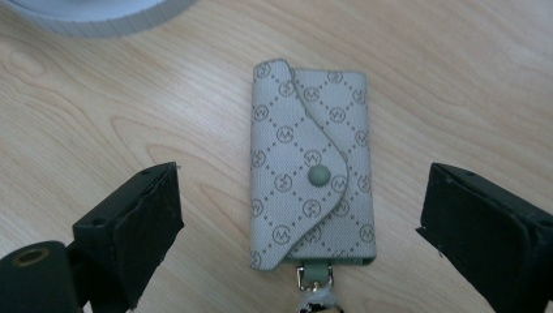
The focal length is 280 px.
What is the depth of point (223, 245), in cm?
15.4
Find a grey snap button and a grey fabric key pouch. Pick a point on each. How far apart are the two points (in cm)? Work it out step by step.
Grey snap button: pixel (320, 172), depth ≈ 13.9 cm
Grey fabric key pouch: pixel (312, 198), depth ≈ 13.7 cm
Gap in the image plane ≈ 1.3 cm
Depth gap = 13.9 - 13.7 = 0.2 cm
Straight-line distance = sqrt(gap in the image plane^2 + depth gap^2) = sqrt(1.3^2 + 0.2^2) = 1.3 cm
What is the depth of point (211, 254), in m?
0.15
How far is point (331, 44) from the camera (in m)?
0.18
